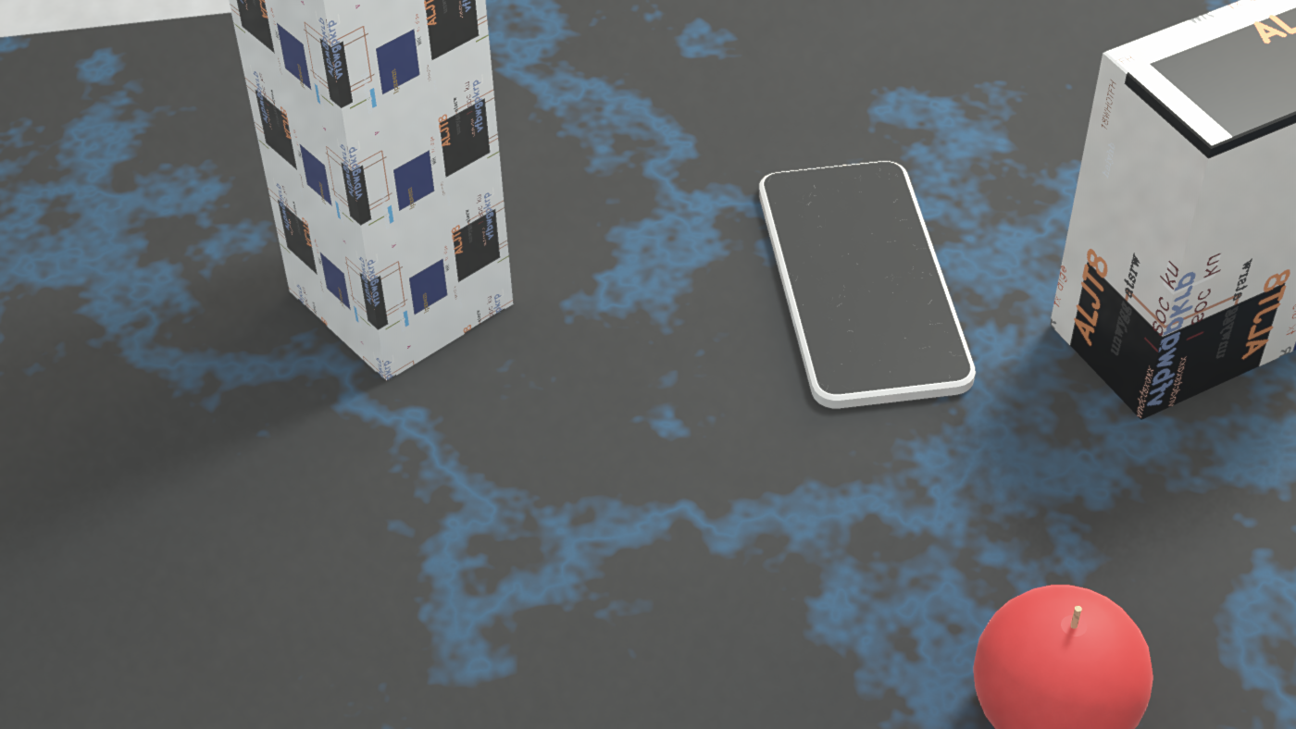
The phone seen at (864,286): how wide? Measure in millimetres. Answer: 72
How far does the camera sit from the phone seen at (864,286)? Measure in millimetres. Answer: 872
